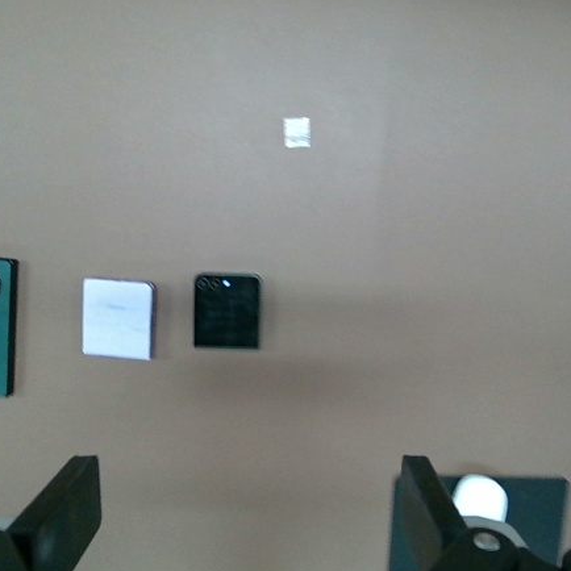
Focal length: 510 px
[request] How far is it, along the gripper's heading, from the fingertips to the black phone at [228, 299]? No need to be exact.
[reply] That'd be 0.39 m.
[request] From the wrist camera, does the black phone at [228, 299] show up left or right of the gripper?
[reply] That's left.
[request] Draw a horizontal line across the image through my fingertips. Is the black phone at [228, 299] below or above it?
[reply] In the image, the black phone at [228, 299] is above the fingertips.
